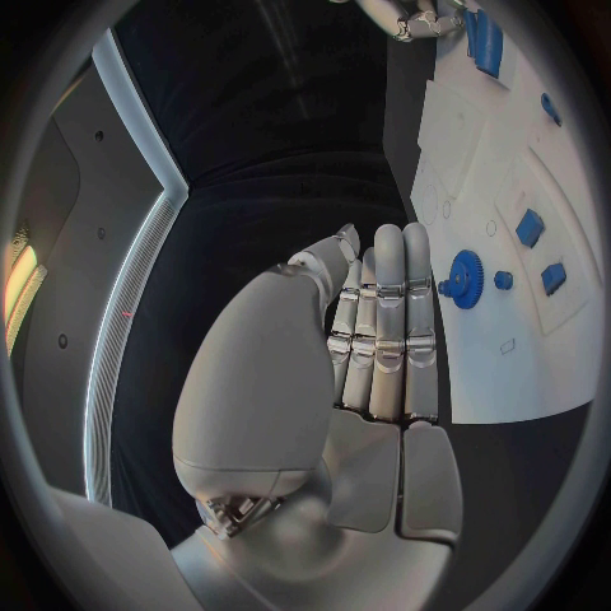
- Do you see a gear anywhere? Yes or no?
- yes
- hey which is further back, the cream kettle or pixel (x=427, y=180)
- not in the image
